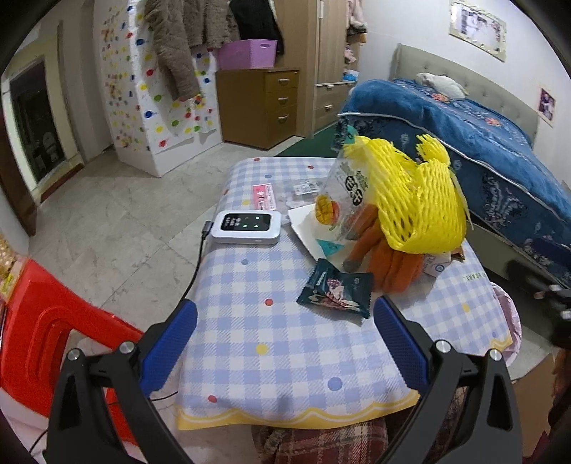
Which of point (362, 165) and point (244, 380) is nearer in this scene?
point (244, 380)

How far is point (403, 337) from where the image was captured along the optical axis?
7.6cm

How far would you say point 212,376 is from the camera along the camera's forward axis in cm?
18.2

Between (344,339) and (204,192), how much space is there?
111.8 centimetres

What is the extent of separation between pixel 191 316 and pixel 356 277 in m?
0.189

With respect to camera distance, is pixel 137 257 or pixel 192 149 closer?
pixel 137 257

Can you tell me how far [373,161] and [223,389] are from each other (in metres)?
0.278

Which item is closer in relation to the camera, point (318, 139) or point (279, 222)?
point (279, 222)

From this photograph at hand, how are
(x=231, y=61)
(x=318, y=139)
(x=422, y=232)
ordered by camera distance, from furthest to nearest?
(x=318, y=139) > (x=231, y=61) > (x=422, y=232)

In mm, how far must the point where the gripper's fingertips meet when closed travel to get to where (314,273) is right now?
122

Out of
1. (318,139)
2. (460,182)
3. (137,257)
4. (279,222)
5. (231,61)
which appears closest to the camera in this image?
(279,222)

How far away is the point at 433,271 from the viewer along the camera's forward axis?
0.257 meters

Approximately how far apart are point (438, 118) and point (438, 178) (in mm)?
468

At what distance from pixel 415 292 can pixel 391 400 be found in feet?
0.473

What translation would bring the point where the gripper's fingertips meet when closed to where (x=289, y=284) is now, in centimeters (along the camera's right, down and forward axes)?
(0.6, 1.7, 12.9)

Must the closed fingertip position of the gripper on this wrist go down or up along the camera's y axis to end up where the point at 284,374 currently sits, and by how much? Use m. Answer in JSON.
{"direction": "down", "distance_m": 0.095}

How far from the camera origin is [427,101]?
0.449 m

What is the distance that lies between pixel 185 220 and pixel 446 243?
1037 millimetres

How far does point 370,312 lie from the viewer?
232 mm

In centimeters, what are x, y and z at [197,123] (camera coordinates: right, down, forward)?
(-61.5, -82.8, 130.4)

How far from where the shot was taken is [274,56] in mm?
1143

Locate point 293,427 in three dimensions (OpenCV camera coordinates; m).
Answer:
(0.009, 0.183, 0.159)

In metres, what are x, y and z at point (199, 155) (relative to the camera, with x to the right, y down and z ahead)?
(-0.635, -0.643, 1.467)

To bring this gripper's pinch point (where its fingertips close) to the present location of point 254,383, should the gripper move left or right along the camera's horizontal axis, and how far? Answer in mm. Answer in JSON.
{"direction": "left", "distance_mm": 29}

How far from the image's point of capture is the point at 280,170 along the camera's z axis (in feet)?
1.467

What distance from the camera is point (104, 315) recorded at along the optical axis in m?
0.385

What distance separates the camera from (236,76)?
1.145 m
